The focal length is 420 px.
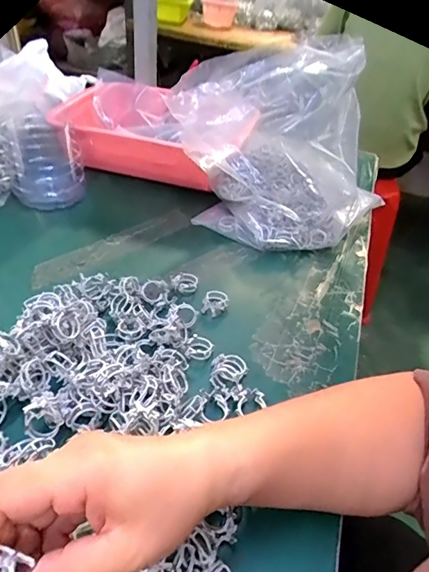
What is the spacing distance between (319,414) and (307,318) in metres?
0.179

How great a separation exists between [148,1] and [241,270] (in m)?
0.457

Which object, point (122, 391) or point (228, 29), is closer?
point (122, 391)

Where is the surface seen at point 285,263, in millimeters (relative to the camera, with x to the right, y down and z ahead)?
(90, -29, 536)

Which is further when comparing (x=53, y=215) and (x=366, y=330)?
(x=366, y=330)

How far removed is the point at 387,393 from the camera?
1.042 feet

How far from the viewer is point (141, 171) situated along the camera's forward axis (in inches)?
25.53

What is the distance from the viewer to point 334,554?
0.944ft

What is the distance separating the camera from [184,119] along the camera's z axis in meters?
0.484

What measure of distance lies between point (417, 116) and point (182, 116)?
27.07 inches

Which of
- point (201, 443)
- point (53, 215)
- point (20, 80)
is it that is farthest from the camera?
point (20, 80)

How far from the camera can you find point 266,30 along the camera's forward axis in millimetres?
1452

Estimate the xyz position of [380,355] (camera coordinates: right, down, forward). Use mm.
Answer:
(583, 245, 1486)

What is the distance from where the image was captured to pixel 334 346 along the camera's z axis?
43.2cm

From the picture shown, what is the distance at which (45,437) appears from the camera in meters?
0.315

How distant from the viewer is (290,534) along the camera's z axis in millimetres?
295

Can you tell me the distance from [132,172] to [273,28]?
1.053 m

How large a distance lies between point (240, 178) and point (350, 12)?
24.87 inches

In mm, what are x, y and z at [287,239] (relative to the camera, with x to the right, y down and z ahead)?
(90, -58, 529)

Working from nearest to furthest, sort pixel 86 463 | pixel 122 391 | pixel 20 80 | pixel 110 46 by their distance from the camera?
pixel 86 463 → pixel 122 391 → pixel 20 80 → pixel 110 46

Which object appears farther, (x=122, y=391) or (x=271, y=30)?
(x=271, y=30)

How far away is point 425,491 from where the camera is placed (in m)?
0.265

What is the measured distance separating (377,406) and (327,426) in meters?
0.051
